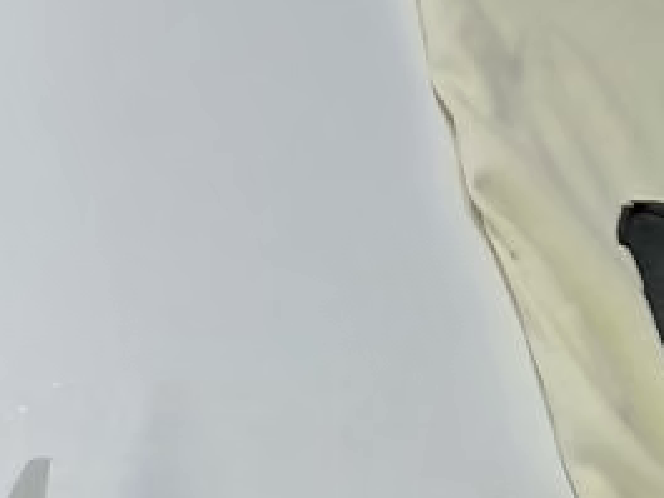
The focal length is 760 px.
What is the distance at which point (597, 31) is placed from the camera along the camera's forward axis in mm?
280

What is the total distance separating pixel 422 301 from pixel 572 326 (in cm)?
4.2

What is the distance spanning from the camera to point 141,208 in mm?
187

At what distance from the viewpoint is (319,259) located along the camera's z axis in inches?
7.64

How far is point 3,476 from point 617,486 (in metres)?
0.14

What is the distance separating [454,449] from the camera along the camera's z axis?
17.7cm

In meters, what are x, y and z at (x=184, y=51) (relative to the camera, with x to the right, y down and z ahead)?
(-0.043, -0.058, 0.218)

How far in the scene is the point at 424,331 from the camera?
0.629 feet

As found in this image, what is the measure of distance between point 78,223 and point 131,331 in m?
0.03

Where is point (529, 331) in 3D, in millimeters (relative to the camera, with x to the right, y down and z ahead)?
(51, 21, 199)

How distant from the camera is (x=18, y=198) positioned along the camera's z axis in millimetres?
179

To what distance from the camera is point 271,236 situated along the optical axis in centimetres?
19.3

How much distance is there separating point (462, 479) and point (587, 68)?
0.16m

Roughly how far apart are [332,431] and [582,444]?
6.2 centimetres

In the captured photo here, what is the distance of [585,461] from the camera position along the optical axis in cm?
18.3

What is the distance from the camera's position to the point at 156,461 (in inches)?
6.20

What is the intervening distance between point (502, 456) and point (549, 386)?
0.078 ft

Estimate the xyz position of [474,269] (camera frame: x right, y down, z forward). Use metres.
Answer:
(0.038, 0.005, 0.206)
